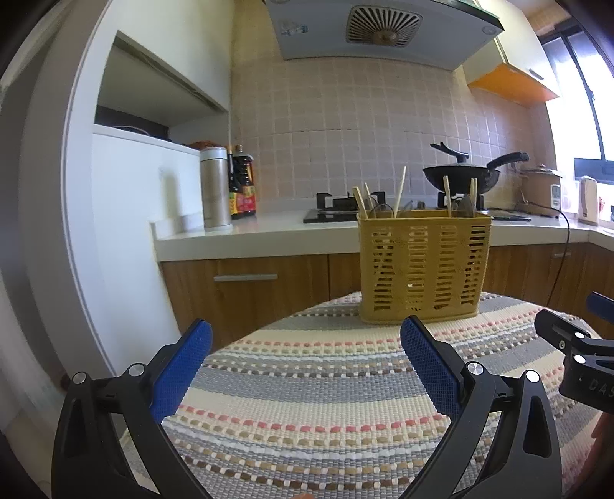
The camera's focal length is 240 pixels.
**Question:** Which one is closer up, the spot at x=207, y=267 or the yellow slotted utensil basket seen at x=424, y=269? Return JSON.
**Answer:** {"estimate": "yellow slotted utensil basket seen at x=424, y=269"}

**Question:** quick check: the black wok seen at x=464, y=173 or the steel flask seen at x=215, y=188 closer to cam? Return JSON.
**Answer:** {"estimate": "steel flask"}

**Question:** quick q: the kitchen counter seen at x=269, y=230 under 300 mm from the cam? Return JSON.
**Answer:** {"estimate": false}

**Question:** Depth to the striped woven cloth seen at x=315, y=403, please. In millimetres, please. Return JSON.
**Answer:** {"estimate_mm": 190}

**Question:** The spot at x=360, y=133 — depth in millimetres? Return JSON.
**Answer:** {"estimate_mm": 931}

**Question:** Does the spot at x=425, y=71 appear deeper in the image than the spot at x=395, y=316? Return JSON.
**Answer:** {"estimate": true}

**Question:** does the spot at x=337, y=163 sit further than 480 mm away from the lens
Return JSON.
**Answer:** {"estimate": true}

**Question:** Judging from the image, how far is the striped woven cloth seen at x=315, y=403 from the kitchen counter seen at x=269, y=230 in millimetres? Return JSON.
**Answer:** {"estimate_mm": 339}

